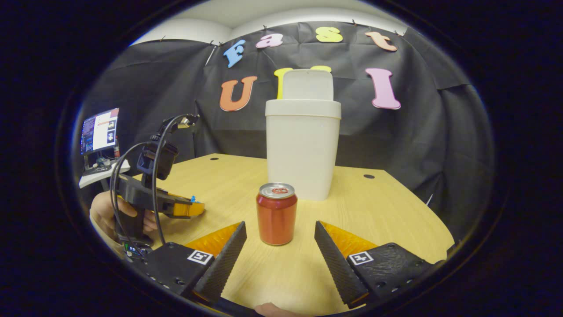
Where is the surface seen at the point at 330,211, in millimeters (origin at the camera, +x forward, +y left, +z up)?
(316, -117, -136)

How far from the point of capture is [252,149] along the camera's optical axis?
887 mm

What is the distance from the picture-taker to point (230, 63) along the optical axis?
816 millimetres

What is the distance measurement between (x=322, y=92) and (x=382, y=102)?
0.374m

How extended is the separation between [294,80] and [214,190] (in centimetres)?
53.7

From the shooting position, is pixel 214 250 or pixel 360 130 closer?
pixel 214 250

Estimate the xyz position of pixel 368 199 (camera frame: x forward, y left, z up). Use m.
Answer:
(0.357, -0.256, -0.126)

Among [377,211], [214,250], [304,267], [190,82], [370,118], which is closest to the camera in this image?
[214,250]

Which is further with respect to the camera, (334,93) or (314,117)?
(334,93)

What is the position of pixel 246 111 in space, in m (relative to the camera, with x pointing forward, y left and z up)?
(0.845, 0.241, 0.381)

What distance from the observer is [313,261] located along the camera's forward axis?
0.535 ft

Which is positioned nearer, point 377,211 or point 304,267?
point 304,267

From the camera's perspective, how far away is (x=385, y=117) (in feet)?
1.807

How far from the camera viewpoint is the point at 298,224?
270mm

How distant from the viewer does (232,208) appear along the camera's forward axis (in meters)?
0.317

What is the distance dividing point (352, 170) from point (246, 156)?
2.125ft

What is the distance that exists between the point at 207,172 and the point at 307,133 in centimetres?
48.5

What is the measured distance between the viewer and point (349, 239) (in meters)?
0.095

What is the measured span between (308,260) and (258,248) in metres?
0.086

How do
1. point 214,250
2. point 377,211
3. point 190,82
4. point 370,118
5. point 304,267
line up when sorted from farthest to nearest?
point 190,82 > point 370,118 > point 377,211 > point 304,267 > point 214,250

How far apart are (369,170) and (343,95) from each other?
0.472m

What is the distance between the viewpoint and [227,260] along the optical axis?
7.6cm

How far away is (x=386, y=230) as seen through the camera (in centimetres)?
20.7
